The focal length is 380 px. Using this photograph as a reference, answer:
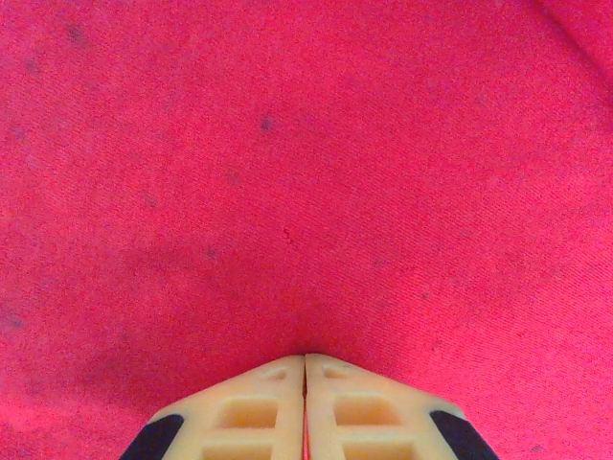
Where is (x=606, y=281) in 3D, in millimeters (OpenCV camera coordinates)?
(71, 12, 86)

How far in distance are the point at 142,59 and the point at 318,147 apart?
0.125ft

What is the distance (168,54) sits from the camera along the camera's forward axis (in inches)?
2.84

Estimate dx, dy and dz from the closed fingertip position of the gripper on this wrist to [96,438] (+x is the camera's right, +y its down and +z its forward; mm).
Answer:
(-52, 17, 0)

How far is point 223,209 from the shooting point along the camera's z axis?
0.261ft

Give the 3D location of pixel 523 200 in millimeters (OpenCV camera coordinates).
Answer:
(48, -7, 81)

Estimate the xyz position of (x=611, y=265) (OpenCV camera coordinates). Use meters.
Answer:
(0.071, 0.008, 0.085)

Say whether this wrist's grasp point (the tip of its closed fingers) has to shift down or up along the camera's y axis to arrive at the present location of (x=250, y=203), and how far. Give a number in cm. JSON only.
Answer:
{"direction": "up", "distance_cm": 4.1}

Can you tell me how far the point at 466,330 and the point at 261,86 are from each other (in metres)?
0.071

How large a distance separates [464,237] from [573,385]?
0.165 ft

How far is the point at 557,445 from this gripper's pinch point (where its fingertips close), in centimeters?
7.0

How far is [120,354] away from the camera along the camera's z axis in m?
0.087

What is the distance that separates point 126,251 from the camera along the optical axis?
8.2cm

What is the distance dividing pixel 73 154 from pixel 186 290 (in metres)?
0.037

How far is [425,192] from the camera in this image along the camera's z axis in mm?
80

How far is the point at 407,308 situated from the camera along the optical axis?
0.086 m

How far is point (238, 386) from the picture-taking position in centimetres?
7.3

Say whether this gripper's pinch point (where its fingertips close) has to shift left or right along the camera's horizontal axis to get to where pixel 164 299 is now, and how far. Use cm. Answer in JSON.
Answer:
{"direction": "left", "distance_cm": 3.1}

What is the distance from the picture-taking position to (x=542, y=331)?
0.290 feet

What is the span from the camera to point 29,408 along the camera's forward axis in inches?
3.55

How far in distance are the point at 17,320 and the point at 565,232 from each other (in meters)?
0.125

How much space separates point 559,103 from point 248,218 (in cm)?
6.8
